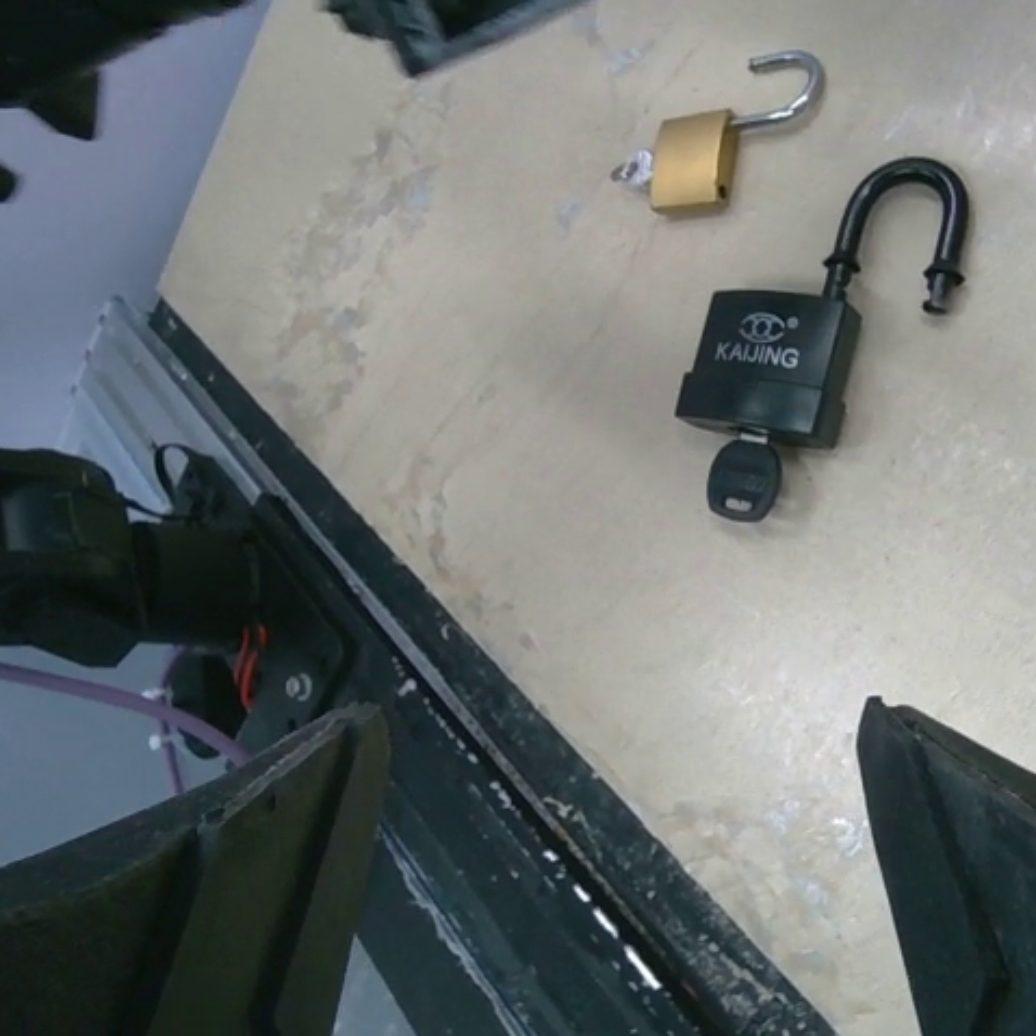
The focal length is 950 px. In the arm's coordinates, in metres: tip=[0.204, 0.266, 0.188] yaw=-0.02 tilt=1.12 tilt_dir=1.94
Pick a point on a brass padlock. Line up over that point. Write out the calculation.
Brass padlock: at (698, 137)
Going straight down, the gripper lands at: (981, 691)
Error right in the image ≈ -0.088 m
Error up in the image ≈ 0.210 m
Image right, in the arm's axes = (cos(yaw), sin(yaw)) = (cos(-0.02), sin(-0.02)) = (1.000, -0.020)
Image up, in the arm's axes = (-sin(yaw), cos(yaw)) = (0.020, 1.000)
Move = error right × image right + error up × image up = -0.088 × (1.000, -0.020) + 0.210 × (0.020, 1.000) = (-0.084, 0.212) m
Goal = tip + move = (0.204, 0.266) + (-0.084, 0.212) = (0.120, 0.478) m
Distance to move = √((-0.084)² + 0.212²) = 0.228 m
Lined up before the move (within 0.02 m)? 0.228 ≥ 0.02, so no
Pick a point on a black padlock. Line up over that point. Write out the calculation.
Black padlock: at (777, 352)
Going straight down, the gripper lands at: (981, 691)
Error right in the image ≈ -0.051 m
Error up in the image ≈ 0.112 m
Image right, in the arm's axes = (cos(yaw), sin(yaw)) = (cos(-0.02), sin(-0.02)) = (1.000, -0.020)
Image up, in the arm's axes = (-sin(yaw), cos(yaw)) = (0.020, 1.000)
Move = error right × image right + error up × image up = -0.051 × (1.000, -0.020) + 0.112 × (0.020, 1.000) = (-0.049, 0.113) m
Goal = tip + move = (0.204, 0.266) + (-0.049, 0.113) = (0.155, 0.379) m
Distance to move = √((-0.049)² + 0.113²) = 0.123 m
Lined up before the move (within 0.02 m)? 0.123 ≥ 0.02, so no
